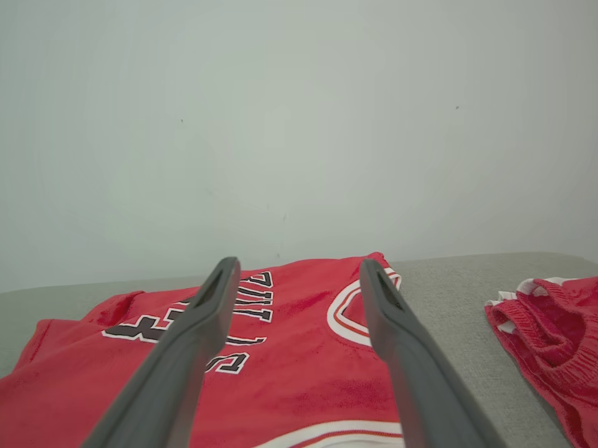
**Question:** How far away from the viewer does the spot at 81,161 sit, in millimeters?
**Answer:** ~690 mm

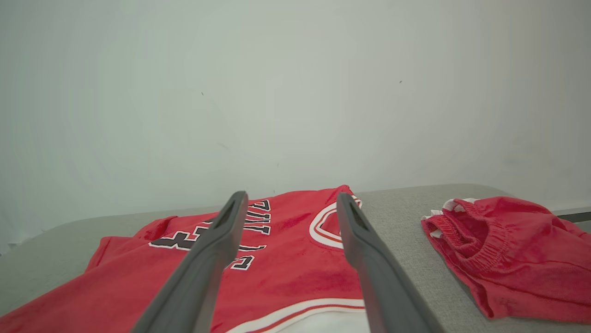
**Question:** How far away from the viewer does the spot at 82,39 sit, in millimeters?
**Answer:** ~613 mm

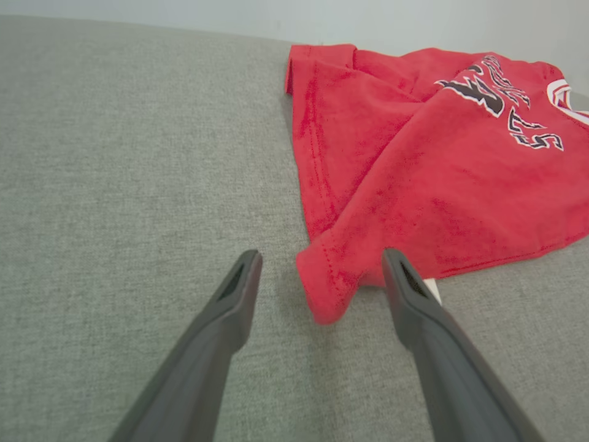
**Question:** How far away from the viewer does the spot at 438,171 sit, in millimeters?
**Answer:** ~171 mm

